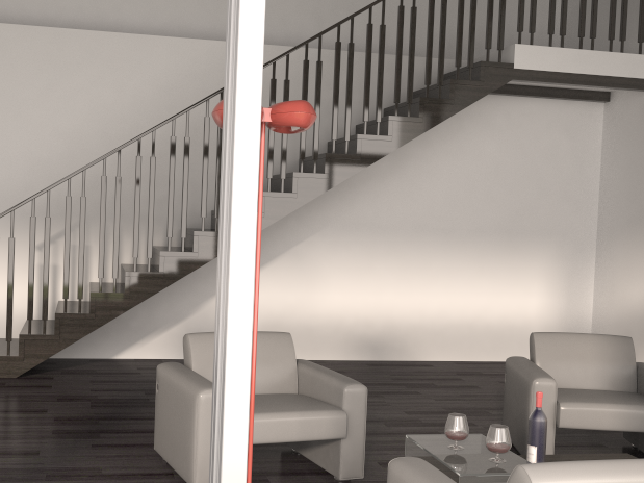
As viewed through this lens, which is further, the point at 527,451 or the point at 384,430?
the point at 384,430

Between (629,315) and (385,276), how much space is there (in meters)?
2.38

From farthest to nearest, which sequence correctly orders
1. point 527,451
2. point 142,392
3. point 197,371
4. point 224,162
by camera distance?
point 142,392 → point 197,371 → point 527,451 → point 224,162

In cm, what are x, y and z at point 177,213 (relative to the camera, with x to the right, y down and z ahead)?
(-135, -26, 858)

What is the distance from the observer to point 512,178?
9410mm

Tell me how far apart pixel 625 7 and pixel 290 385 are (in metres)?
5.28

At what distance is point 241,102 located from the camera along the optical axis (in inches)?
75.6

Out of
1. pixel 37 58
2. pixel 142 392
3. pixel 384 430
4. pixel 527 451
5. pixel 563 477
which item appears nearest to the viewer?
pixel 563 477

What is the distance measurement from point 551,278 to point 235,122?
318 inches

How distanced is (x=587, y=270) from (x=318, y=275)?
113 inches

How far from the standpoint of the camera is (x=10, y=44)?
8150 millimetres

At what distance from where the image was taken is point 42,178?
8265 millimetres

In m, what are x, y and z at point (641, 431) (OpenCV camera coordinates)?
(1.80, 1.07, 5.26)

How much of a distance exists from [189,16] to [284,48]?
136 centimetres

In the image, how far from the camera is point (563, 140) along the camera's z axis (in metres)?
9.53

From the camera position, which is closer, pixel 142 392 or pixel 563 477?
pixel 563 477

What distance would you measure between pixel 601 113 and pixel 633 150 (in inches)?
27.4

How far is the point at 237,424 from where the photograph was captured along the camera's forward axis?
1943 millimetres

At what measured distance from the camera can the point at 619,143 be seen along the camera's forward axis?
9.33 meters

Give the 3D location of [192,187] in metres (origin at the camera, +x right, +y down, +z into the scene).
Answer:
(-1.21, -0.50, 8.60)

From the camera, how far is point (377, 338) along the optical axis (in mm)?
9122

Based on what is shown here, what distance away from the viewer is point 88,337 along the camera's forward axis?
27.6 feet
